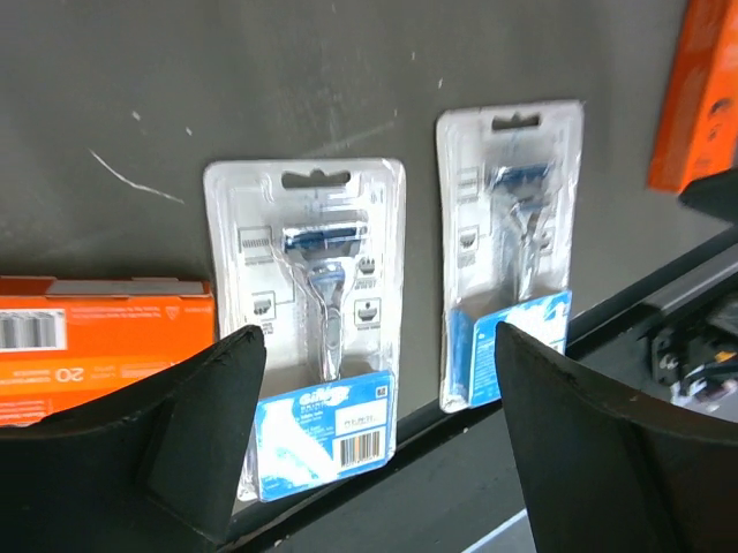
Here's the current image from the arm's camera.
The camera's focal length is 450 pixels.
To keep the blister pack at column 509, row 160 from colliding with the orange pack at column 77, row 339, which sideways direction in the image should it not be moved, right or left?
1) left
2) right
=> 1
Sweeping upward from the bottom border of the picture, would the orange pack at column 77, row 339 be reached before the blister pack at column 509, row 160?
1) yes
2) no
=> 1
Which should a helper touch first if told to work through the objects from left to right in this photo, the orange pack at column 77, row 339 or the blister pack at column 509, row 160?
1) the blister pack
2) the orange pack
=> 2
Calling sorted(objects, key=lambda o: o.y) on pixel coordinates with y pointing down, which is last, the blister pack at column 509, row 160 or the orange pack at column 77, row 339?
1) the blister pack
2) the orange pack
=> 2
